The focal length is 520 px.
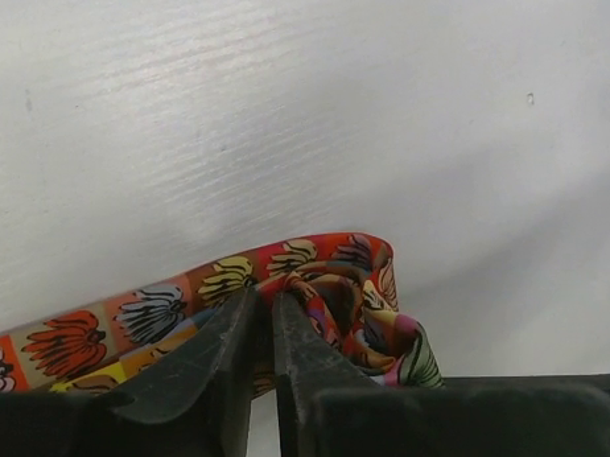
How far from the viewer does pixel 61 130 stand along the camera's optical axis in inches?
5.01

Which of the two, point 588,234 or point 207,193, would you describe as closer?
point 207,193

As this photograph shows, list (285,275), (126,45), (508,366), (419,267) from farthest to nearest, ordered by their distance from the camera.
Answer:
(508,366), (419,267), (285,275), (126,45)

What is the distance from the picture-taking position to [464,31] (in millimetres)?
178

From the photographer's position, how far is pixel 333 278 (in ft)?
0.507

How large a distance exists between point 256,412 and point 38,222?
0.087 meters

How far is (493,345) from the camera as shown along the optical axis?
20.4 cm

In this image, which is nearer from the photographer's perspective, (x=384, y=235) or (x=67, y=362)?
(x=67, y=362)

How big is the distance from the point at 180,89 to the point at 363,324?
0.082m

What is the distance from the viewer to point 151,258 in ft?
0.463

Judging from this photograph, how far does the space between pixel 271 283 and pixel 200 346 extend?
51 millimetres

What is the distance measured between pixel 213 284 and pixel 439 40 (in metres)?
0.108

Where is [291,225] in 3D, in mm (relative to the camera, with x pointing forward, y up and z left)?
(159, 1, 4)

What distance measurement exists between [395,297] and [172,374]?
4.06 inches

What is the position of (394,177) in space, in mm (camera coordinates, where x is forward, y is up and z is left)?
(173, 17, -29)

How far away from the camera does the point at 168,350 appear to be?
96mm

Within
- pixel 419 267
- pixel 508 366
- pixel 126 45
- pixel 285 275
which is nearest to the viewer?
pixel 126 45

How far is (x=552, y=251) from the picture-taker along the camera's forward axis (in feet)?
0.695

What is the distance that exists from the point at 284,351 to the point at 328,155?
76 millimetres

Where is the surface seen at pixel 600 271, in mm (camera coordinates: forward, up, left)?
(226, -19, -127)

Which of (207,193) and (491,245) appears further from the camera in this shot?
(491,245)

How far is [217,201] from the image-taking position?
14.8 cm

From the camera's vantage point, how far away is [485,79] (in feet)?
0.605
